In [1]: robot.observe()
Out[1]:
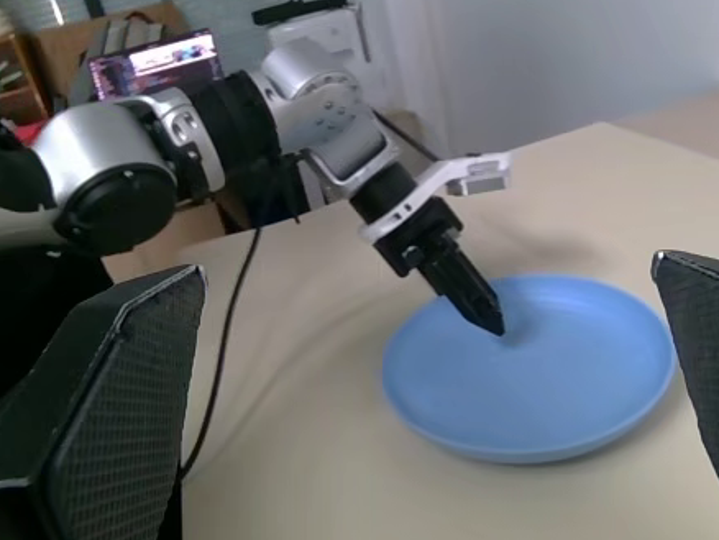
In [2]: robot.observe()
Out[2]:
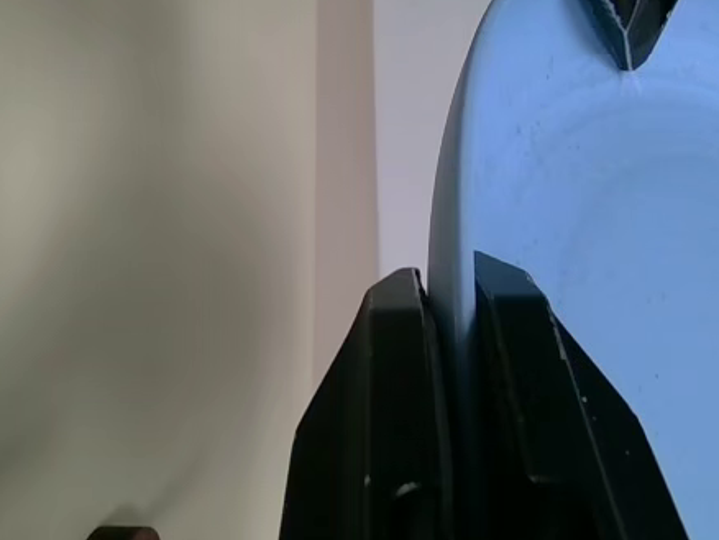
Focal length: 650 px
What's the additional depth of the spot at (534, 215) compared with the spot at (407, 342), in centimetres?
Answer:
5 cm.
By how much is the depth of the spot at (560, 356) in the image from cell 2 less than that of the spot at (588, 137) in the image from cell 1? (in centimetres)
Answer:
75 cm.
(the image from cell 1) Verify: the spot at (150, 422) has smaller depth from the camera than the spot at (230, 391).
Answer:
Yes.
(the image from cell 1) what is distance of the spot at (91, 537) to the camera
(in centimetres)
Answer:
6 cm.
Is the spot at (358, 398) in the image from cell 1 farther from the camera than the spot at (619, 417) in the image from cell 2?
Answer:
Yes.
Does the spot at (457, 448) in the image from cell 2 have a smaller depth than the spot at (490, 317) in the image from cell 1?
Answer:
Yes.
